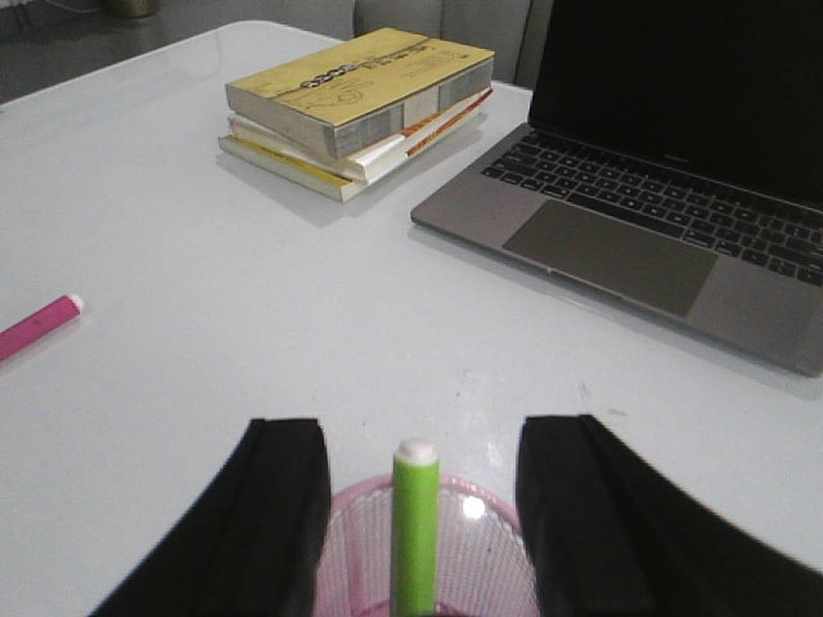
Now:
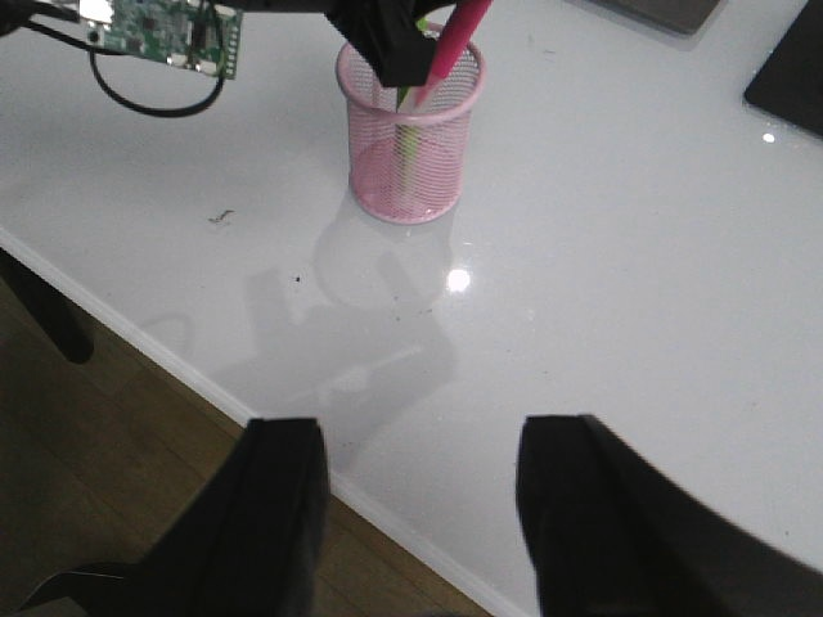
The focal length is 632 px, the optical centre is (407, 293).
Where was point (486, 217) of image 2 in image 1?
out of view
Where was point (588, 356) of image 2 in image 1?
out of view
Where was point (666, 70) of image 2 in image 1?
[799, 441]
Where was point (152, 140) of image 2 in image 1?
out of view
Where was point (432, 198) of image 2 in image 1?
out of view
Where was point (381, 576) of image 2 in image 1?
out of view
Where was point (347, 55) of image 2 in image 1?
hidden
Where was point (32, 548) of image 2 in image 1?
out of view
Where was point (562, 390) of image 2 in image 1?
out of view
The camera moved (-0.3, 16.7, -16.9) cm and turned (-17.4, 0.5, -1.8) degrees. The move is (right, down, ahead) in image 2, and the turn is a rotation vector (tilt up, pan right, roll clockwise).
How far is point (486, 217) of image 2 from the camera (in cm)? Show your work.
Match in image 1: out of view, so can't triangulate
Depth by eye ≈ 44.6 cm
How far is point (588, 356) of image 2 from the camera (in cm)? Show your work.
Match in image 1: out of view, so can't triangulate
Depth by eye ≈ 39.2 cm
